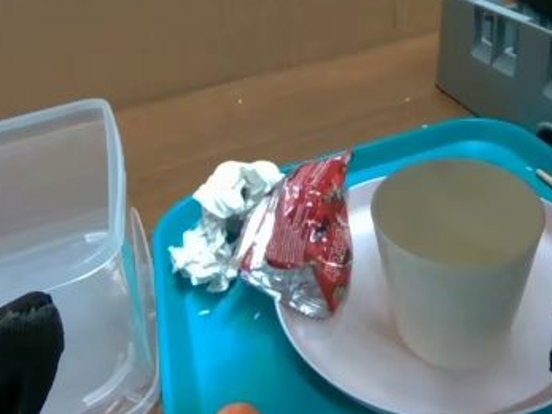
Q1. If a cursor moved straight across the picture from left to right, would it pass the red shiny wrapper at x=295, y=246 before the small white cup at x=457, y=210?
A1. Yes

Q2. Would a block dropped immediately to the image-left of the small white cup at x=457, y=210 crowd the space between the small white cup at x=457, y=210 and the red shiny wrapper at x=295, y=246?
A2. Yes

